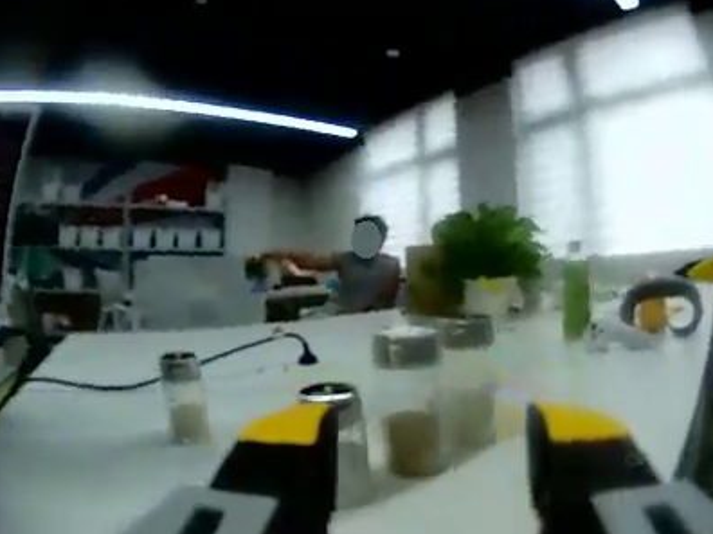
The point at (333, 173) is how far from the camera?
Options: 547 cm | 823 cm

547 cm

Would you say the point at (211, 211) lies more than 350 cm from where the camera is?
Options: Yes | No

Yes

Depth reading at the point at (663, 382)?
Options: 35 cm | 18 cm

35 cm

